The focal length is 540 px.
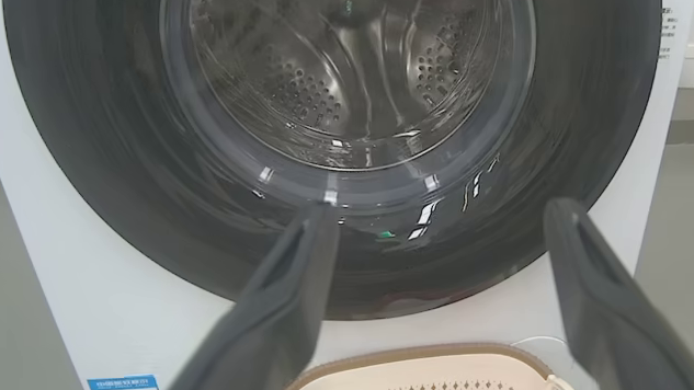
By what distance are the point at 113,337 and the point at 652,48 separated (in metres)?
0.580

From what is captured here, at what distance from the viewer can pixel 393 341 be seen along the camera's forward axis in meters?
0.604

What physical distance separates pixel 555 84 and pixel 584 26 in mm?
57

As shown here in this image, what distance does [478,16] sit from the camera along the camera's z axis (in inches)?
17.80

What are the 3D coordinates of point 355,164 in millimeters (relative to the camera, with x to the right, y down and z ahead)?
(10, -29, 522)

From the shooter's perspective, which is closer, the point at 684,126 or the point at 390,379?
the point at 390,379

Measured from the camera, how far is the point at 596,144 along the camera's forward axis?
45.2cm

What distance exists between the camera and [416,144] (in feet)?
1.687

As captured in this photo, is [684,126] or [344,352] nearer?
[344,352]

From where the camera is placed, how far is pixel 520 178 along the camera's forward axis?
488 millimetres

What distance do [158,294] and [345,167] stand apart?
22.2 cm

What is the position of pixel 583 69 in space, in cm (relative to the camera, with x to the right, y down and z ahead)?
(20.7, -10.9, 43.6)

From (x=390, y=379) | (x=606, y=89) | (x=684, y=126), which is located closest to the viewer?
(x=606, y=89)

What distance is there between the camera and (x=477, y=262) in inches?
19.86

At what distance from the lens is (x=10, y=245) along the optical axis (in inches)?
37.41

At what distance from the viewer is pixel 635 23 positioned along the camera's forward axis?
1.300ft

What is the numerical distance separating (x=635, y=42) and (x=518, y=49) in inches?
3.90
